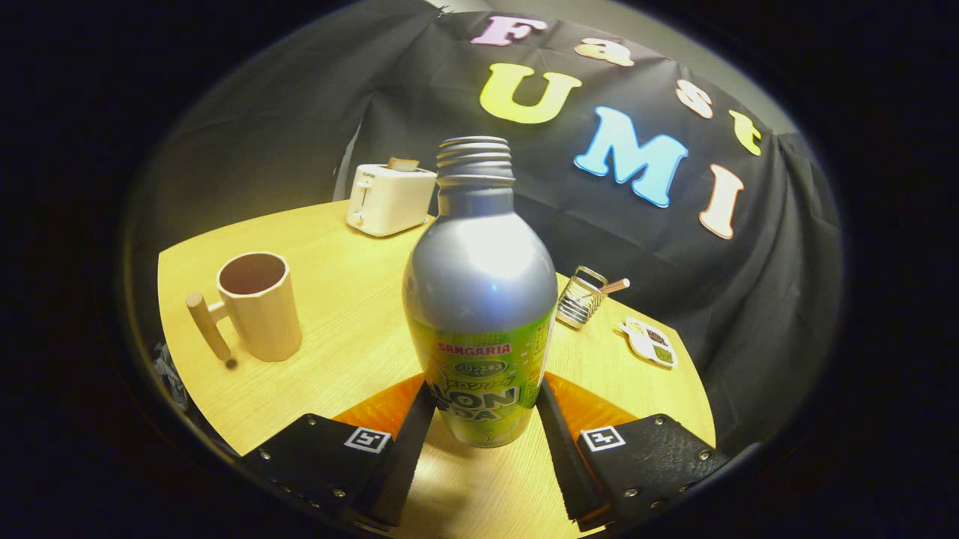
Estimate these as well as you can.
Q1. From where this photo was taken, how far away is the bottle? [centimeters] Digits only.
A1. 7.6

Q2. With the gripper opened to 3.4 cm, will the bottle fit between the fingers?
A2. No

